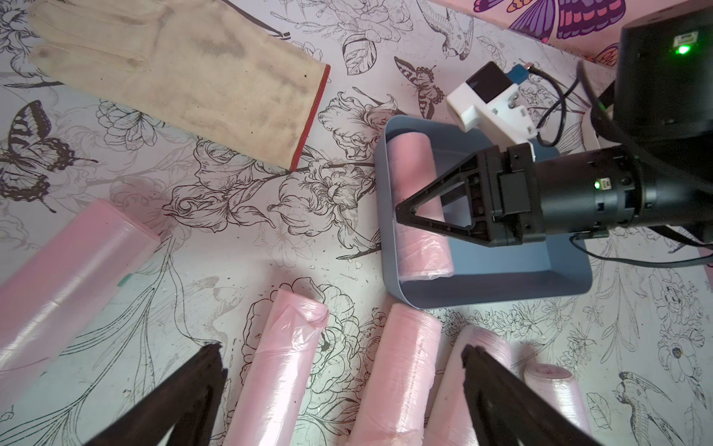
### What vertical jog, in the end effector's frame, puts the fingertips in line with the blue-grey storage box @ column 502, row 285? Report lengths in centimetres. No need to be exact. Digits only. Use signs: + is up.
-11

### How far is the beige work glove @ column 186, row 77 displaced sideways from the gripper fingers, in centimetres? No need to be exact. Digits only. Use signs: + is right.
-14

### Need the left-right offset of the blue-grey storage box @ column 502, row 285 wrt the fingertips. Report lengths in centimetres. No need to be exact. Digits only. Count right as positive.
18

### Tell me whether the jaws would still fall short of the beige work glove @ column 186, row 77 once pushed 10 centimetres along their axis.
Yes.

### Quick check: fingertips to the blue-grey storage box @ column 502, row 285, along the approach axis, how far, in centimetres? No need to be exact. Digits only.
16

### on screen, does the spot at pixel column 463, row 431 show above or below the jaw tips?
Below.

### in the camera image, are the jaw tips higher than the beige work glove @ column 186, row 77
No.

